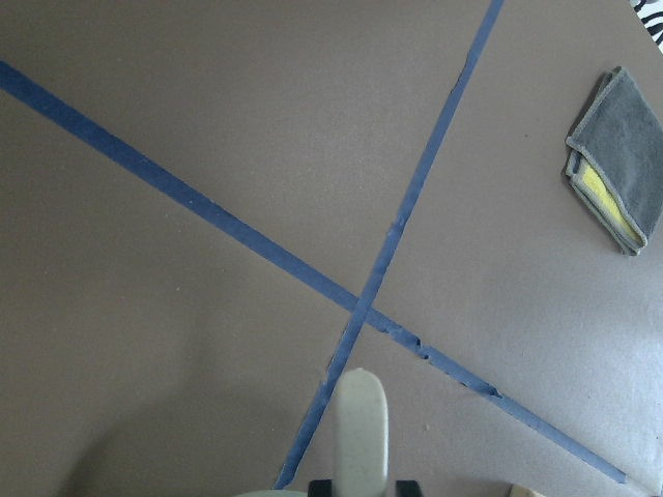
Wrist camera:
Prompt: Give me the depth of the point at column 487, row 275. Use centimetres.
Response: about 33.5 cm

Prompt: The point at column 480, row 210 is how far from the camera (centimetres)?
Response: about 33.4 cm

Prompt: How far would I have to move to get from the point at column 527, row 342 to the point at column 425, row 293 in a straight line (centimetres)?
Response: about 10.7 cm

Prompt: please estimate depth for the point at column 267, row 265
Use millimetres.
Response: about 249 mm

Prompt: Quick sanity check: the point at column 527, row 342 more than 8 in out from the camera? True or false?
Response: true

